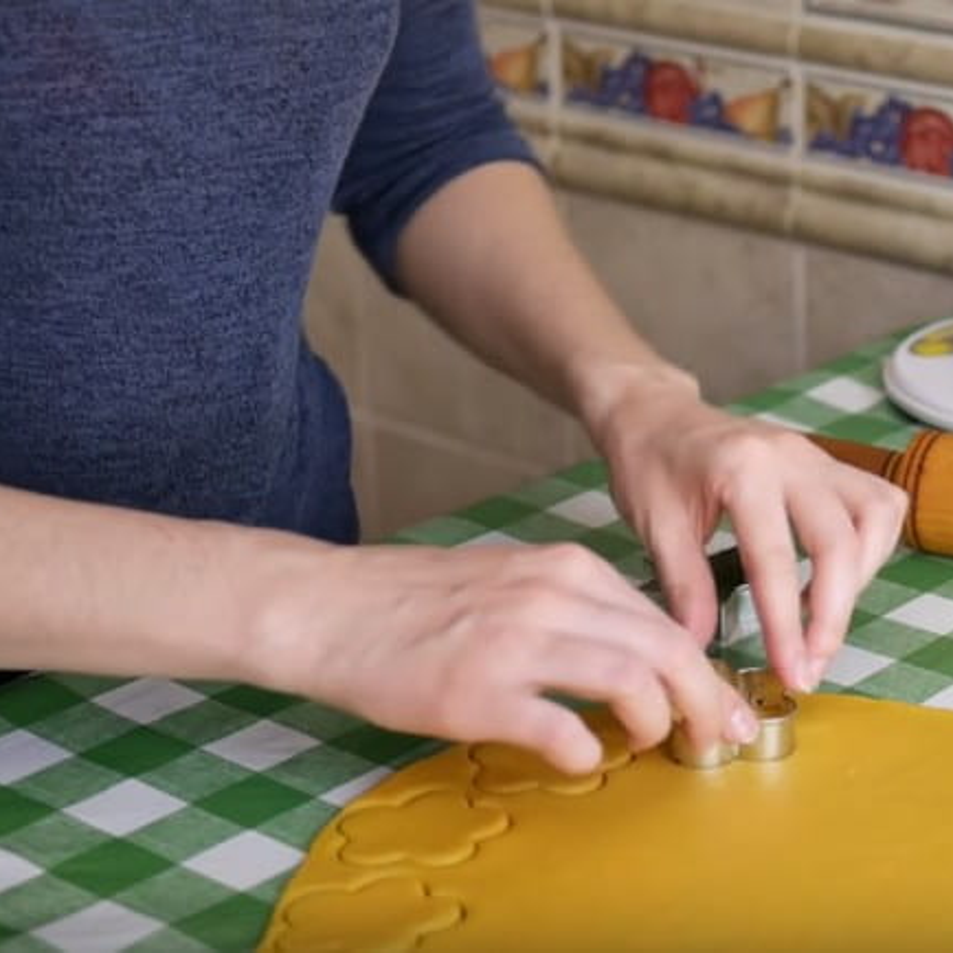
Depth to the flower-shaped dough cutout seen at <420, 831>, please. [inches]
56.3 in
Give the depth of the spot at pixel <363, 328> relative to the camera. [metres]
2.553 m
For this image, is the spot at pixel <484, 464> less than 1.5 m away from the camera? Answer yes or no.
no
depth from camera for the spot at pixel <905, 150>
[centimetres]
210.9 cm
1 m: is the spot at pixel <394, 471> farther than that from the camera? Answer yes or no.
yes
